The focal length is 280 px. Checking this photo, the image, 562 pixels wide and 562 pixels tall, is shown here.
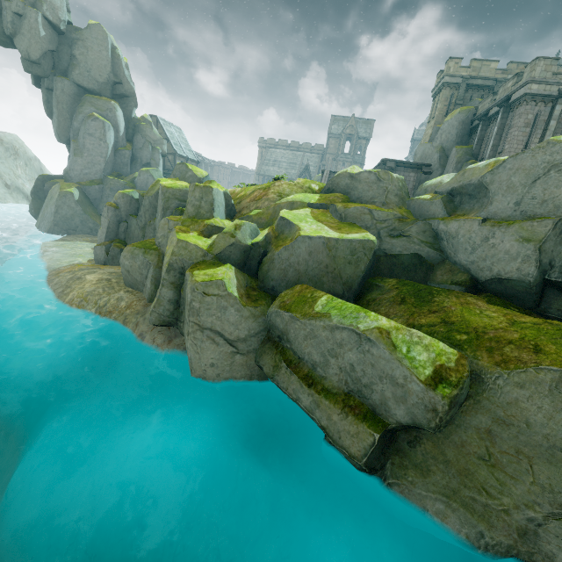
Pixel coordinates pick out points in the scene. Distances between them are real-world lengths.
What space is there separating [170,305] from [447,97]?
34.6 metres

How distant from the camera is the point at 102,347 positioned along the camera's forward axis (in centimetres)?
1418

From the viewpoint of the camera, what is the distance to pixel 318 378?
9242 mm

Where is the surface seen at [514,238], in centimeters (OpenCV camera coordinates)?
(825, -151, 995)

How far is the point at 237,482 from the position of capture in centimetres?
897

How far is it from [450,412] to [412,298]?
16.1 ft

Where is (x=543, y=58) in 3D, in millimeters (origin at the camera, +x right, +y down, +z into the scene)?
(16701, -14136, 17844)

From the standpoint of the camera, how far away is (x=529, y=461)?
667cm

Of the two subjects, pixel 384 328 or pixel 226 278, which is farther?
pixel 226 278

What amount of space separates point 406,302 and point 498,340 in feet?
9.88

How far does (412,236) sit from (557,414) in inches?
346

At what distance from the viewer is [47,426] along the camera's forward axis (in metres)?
11.0

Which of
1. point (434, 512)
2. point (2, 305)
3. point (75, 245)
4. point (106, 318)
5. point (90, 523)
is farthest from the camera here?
point (75, 245)

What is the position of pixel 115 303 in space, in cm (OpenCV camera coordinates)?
(-914, 124, 1551)

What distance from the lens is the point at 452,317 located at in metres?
9.27

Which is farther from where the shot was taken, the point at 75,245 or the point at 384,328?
the point at 75,245

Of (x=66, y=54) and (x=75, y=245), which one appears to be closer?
(x=75, y=245)

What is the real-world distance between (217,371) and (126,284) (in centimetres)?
937

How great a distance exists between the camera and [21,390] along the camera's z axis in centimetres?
1343

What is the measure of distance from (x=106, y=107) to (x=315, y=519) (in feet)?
154

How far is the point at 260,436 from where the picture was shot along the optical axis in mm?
10828

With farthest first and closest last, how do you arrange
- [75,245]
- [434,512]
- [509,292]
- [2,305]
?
[75,245] → [2,305] → [509,292] → [434,512]

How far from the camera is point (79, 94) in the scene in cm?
3528
